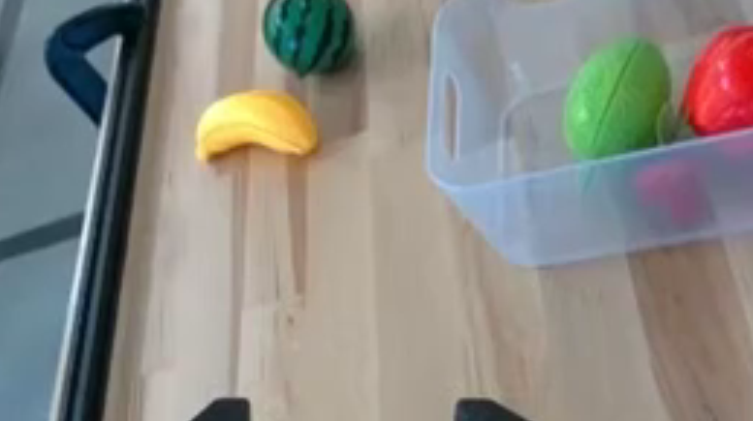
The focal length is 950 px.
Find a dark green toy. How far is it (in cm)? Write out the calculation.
Location: (306, 15)
Edges: (263, 26), (353, 26)
Size in the image = 353 − 263 = 90 px
True size ≈ 5.9 cm
Distance from the camera = focal length × true size ÷ size in the image = 950 × 5.9 ÷ 90 = 62.3 cm
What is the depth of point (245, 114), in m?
0.622
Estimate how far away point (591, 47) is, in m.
0.529
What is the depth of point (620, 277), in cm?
46.3
